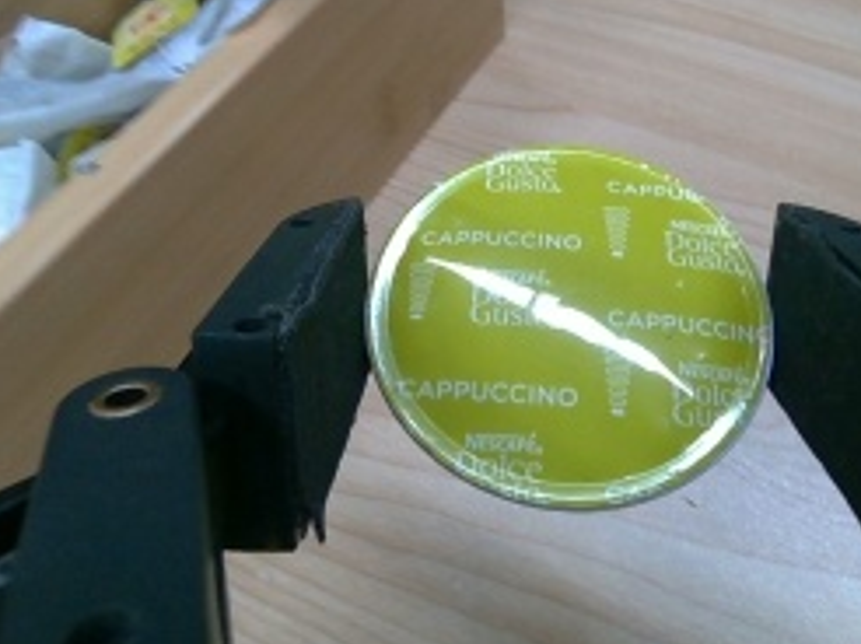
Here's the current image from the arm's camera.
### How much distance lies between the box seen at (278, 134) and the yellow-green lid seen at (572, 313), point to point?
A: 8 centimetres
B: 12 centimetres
B

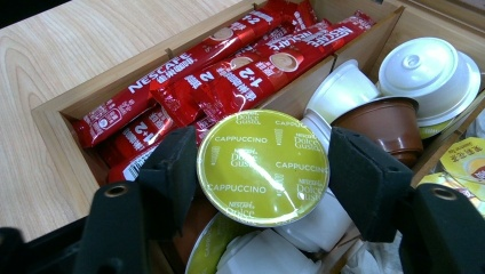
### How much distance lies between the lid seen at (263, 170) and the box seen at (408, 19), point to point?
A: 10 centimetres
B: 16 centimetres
B

